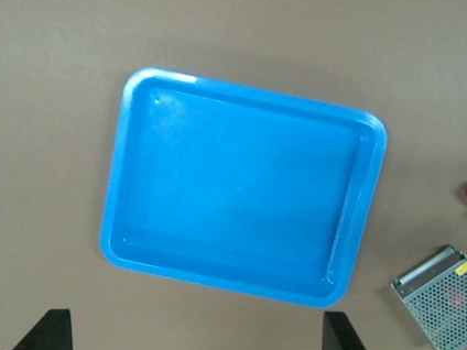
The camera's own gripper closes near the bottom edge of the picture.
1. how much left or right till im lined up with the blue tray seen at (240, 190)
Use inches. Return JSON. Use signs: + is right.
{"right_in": 1.3}
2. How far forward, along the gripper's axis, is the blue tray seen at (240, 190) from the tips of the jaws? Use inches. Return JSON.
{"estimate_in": 16.3}
